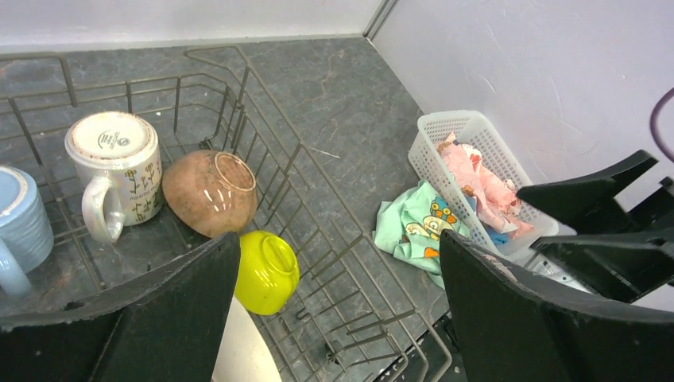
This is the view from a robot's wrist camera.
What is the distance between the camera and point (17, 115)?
36.9 cm.

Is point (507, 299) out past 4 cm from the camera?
Yep.

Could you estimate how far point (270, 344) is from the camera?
48.9 cm.

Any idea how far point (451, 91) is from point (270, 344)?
74.7 cm.

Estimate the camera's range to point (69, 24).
55.5 cm.

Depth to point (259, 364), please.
25.4 cm.

